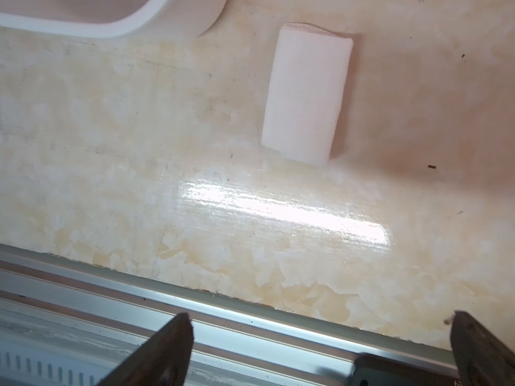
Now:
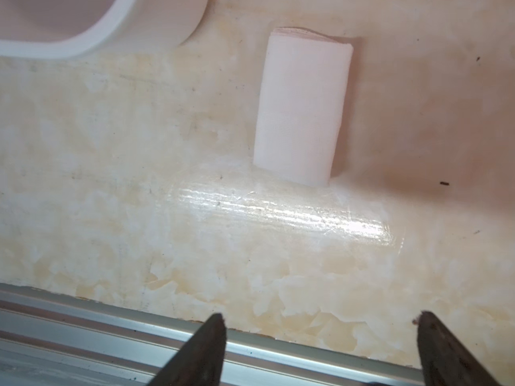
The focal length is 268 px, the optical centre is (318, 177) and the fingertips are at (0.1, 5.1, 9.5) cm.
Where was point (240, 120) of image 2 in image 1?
[251, 104]
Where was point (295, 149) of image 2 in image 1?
[299, 132]
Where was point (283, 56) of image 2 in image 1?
[291, 48]
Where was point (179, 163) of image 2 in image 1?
[194, 141]
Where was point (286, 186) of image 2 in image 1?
[290, 165]
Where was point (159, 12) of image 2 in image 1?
[191, 4]
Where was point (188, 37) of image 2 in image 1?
[208, 28]
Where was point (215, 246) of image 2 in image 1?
[223, 220]
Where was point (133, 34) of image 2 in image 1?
[164, 22]
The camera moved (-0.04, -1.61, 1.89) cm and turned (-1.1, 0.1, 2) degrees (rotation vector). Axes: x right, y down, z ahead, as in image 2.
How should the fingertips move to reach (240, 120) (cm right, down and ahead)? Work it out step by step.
Same point in image 1: (251, 104)
Lens distortion: small, but non-square pixels can throw off triangulation
Estimated depth ≈ 16.8 cm
Right of the camera ≈ -4.9 cm
Down from the camera ≈ -3.3 cm
Offset = (right, down, depth) - fingertips = (-4.9, -3.3, 16.8) - (0.1, 5.1, 9.5) = (-5.0, -8.4, 7.3) cm
Between the fingers? no
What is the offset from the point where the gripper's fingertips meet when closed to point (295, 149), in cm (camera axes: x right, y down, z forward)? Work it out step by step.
Same point in image 1: (299, 132)
Lens distortion: small, but non-square pixels can throw off triangulation
Estimated depth ≈ 16.7 cm
Right of the camera = (x - centre x) · depth / focal length = (295 - 318) · 16.7 / 268 = -1.4 cm
Down from the camera = (y - centre y) · depth / focal length = (149 - 177) · 16.7 / 268 = -1.7 cm
Offset = (right, down, depth) - fingertips = (-1.4, -1.7, 16.7) - (0.1, 5.1, 9.5) = (-1.5, -6.8, 7.2) cm
Between the fingers? no
